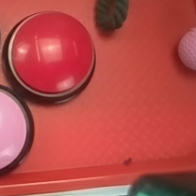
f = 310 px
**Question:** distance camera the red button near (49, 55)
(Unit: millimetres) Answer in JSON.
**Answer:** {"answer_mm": 271}

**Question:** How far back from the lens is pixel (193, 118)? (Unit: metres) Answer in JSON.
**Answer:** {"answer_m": 0.331}

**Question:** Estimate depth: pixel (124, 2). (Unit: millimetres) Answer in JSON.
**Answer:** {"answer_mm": 320}

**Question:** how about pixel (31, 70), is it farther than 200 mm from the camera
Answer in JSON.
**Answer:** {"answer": true}

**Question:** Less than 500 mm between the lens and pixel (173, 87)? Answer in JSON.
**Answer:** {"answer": true}

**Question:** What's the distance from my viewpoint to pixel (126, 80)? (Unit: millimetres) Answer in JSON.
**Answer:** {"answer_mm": 318}

